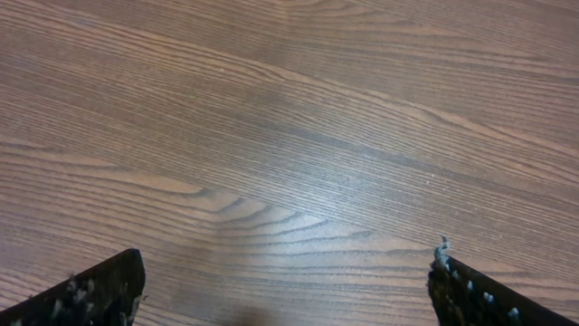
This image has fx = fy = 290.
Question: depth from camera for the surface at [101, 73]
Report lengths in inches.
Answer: Around 12.9in

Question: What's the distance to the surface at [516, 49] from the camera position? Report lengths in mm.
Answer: Around 391mm

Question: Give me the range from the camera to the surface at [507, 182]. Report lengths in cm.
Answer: Around 34.0cm

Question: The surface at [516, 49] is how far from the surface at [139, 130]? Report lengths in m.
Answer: Around 0.487m

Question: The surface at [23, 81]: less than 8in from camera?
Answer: No

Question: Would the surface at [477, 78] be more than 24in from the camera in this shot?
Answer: No

